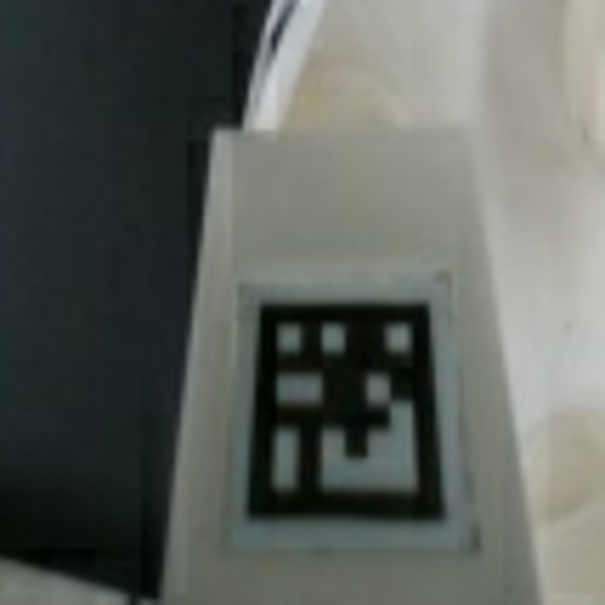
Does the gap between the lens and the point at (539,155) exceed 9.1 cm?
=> yep
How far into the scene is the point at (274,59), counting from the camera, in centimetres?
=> approx. 13.6 cm
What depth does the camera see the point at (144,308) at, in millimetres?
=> approx. 171 mm
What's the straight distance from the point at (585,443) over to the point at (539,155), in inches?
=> approx. 1.2 in
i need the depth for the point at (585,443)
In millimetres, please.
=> approx. 164 mm
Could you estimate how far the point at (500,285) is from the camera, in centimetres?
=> approx. 16.0 cm
